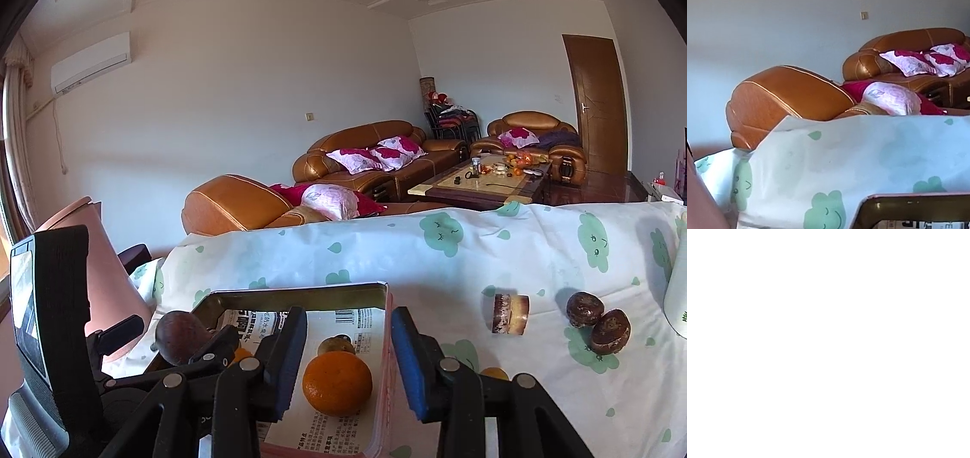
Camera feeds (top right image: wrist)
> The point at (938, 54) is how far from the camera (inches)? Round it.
100 inches.
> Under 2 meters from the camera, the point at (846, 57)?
No.
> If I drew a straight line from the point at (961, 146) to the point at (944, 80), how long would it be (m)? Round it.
2.10 meters.
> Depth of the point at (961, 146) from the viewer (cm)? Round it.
21 centimeters.
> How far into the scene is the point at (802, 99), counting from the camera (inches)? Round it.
44 inches.
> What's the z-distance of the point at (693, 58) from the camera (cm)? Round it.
197 centimeters.
